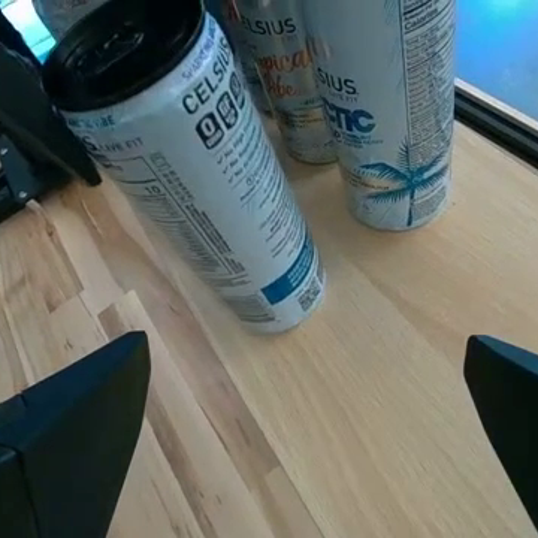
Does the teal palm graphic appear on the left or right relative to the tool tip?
Easy: right.
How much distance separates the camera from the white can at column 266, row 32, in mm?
231 mm from the camera.
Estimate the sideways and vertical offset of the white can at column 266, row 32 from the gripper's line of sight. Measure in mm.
14 mm to the left and 80 mm up in the tool frame.
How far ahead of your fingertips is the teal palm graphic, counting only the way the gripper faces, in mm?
About 133 mm.
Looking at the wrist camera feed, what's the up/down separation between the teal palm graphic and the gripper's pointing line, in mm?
Roughly 15 mm up.
